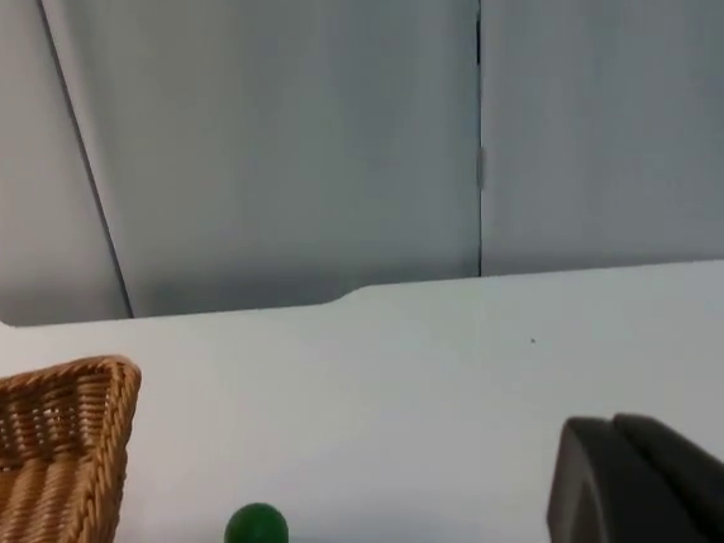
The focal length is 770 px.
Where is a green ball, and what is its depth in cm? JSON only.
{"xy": [256, 523], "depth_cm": 52.6}
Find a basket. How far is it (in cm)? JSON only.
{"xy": [22, 457], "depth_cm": 52.4}
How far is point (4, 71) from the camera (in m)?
0.777
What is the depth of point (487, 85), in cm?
76.4
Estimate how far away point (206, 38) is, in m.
0.751
